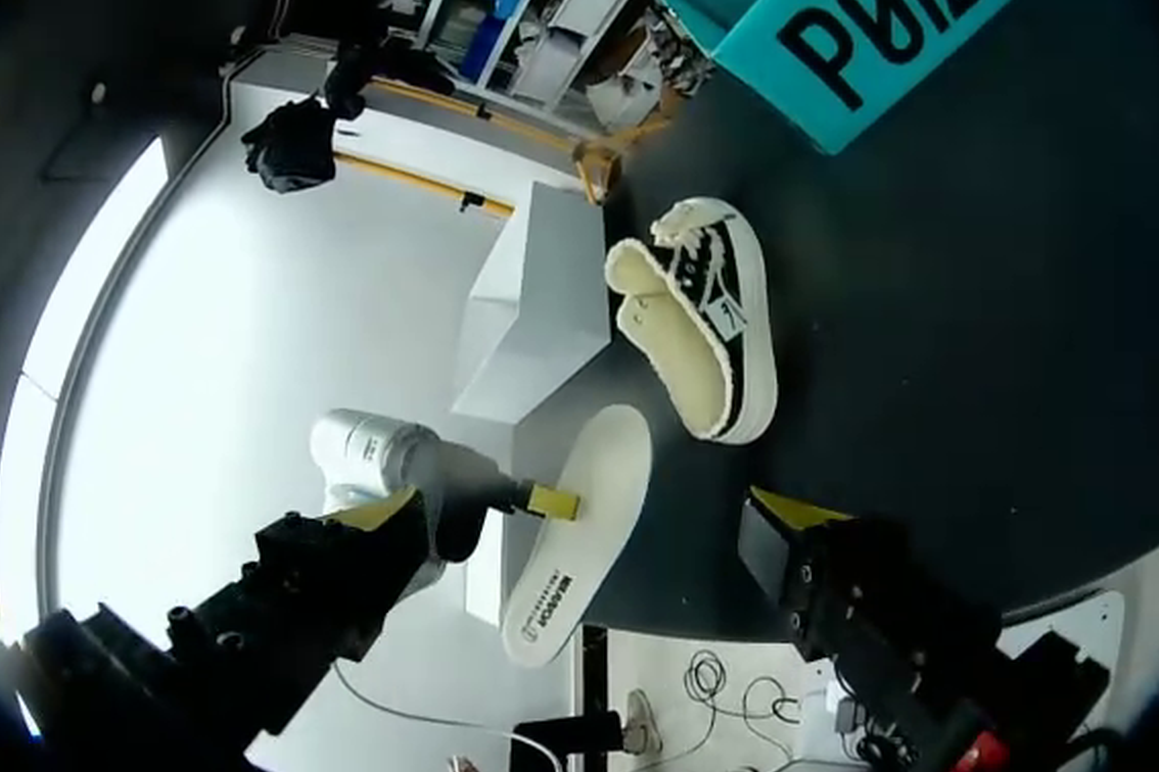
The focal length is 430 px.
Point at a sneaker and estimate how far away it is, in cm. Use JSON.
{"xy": [691, 311], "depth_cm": 32.4}
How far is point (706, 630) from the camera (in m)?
0.32
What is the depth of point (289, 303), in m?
1.51
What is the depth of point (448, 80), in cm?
185.0
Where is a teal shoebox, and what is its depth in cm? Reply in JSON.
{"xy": [814, 15], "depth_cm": 20.2}
